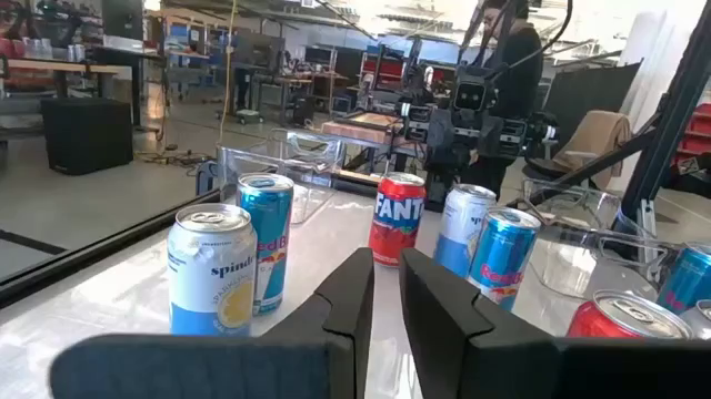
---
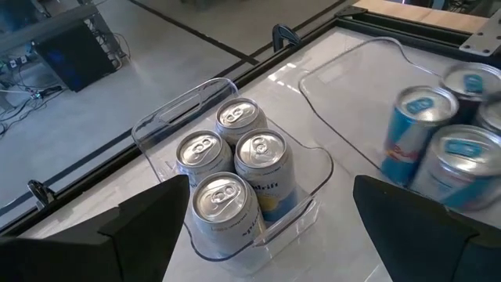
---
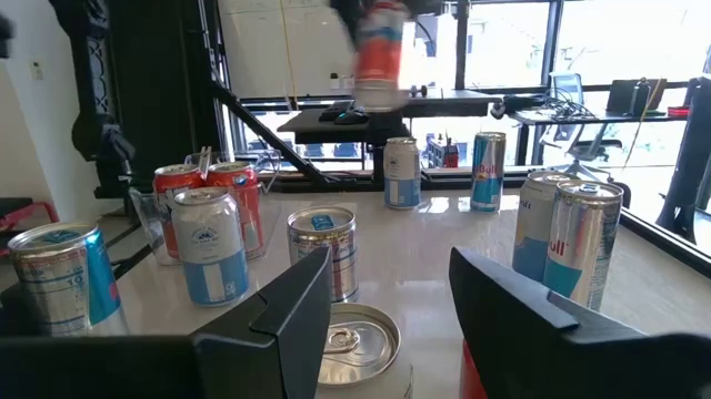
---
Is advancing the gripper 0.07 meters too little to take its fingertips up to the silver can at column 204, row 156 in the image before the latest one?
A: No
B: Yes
B

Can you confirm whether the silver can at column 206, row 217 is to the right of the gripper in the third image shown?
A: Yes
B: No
B

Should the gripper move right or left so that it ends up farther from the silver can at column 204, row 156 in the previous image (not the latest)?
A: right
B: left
A

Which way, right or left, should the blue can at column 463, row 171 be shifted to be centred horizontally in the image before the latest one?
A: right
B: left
B

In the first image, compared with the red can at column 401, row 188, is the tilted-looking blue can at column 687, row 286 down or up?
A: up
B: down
B

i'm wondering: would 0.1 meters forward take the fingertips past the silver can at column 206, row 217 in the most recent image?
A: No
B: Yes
A

